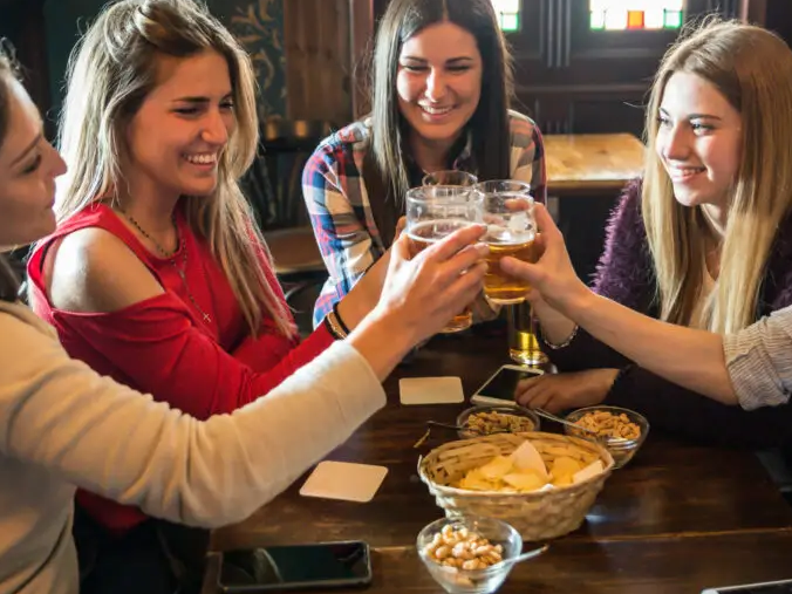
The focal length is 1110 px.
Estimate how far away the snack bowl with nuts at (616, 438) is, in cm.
159.2
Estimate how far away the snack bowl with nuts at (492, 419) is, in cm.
161.7
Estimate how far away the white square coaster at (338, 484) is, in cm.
153.7
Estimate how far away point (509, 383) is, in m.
1.841
